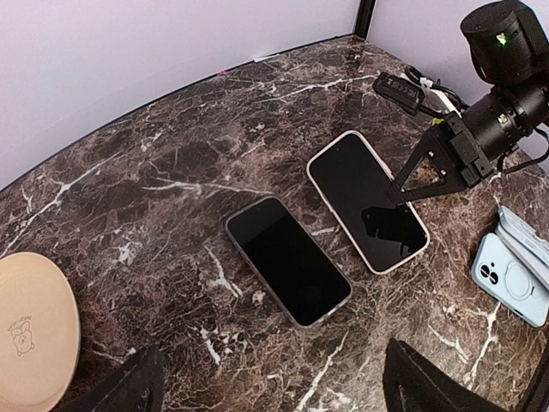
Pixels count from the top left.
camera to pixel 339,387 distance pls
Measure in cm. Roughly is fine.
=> 24cm.
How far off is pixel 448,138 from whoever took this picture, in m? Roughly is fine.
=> 0.22m.
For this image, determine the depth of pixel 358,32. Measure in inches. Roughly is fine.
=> 28in.
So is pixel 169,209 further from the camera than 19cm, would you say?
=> Yes.
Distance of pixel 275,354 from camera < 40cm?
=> Yes.
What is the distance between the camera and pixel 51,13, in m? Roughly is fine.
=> 0.27m.
